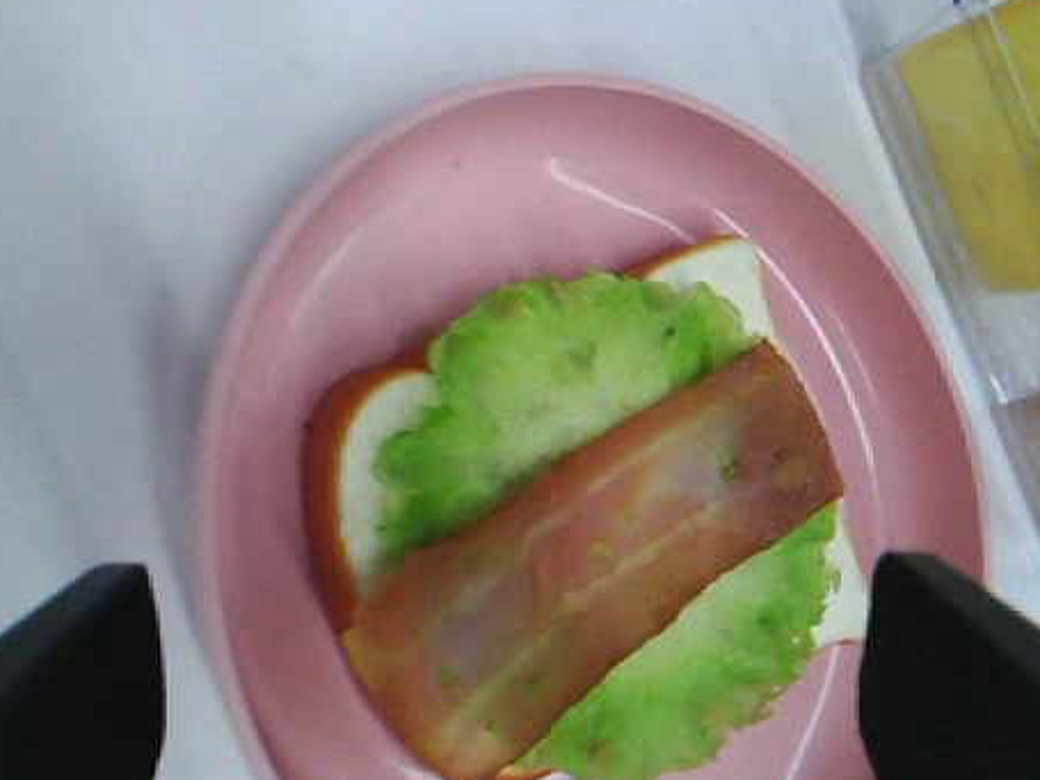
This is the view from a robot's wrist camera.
If you stretched a string from the bacon at column 501, row 621 straight to the plate at column 510, row 179, how long would it be? Round it.

11 centimetres

How wide is the bacon at column 501, row 621, for grasping purposes? Round it.

4 centimetres

What's the overall length of the bacon at column 501, row 621? Round it.

12 centimetres

Which is farther away in this picture, the plate or the bacon at column 501, row 621?

the plate

